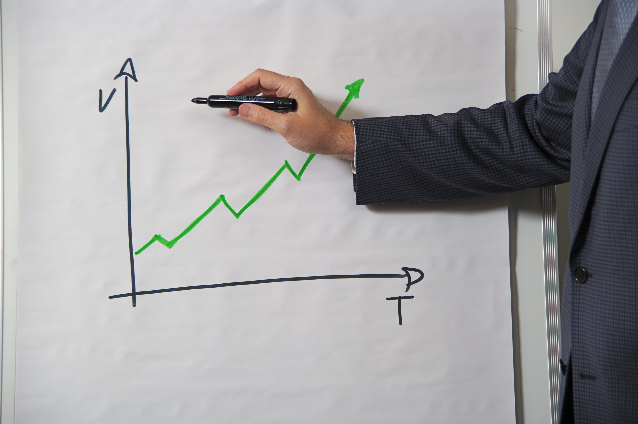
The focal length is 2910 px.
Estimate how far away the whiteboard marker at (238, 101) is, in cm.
374.0
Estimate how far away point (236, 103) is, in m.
3.731
